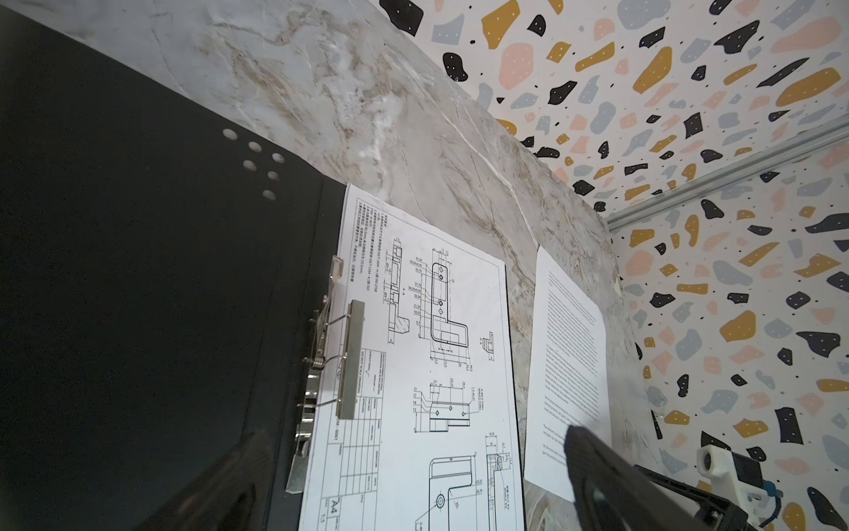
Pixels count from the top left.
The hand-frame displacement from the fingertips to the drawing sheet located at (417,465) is 0.0 centimetres right, 12.5 centimetres down and 7.7 centimetres forward.
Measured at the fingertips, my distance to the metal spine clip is 11.0 centimetres.
